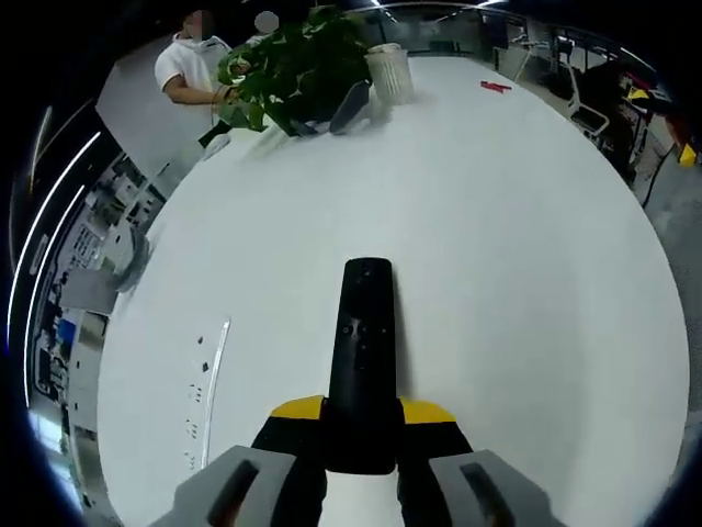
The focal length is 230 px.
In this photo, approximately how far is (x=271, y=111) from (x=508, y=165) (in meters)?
0.400

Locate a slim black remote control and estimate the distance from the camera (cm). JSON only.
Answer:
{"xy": [361, 349], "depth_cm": 12.5}

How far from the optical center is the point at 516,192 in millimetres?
203

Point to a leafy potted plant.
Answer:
[301,65]

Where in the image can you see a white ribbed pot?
[387,71]

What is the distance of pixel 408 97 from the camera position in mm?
370

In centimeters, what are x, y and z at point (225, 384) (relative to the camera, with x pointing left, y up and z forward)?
(13.5, -9.9, 18.1)

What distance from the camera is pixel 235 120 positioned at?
1.047 ft

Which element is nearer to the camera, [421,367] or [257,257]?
[421,367]

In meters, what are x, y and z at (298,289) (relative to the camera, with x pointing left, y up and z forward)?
(0.060, -0.006, 0.210)

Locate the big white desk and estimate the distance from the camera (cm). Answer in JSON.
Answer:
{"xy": [494, 275], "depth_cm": 16.9}

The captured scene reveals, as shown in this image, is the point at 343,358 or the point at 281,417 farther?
the point at 343,358

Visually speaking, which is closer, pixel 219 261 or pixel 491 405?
pixel 491 405

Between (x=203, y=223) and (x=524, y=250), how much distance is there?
47.3cm

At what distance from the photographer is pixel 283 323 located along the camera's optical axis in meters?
0.196

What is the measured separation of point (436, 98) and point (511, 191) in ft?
1.139

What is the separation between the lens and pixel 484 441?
0.375 ft

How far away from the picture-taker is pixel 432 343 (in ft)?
0.519

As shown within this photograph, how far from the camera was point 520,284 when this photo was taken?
15.9 cm

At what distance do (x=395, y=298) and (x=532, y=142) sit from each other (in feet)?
1.117

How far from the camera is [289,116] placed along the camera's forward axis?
12.98 inches
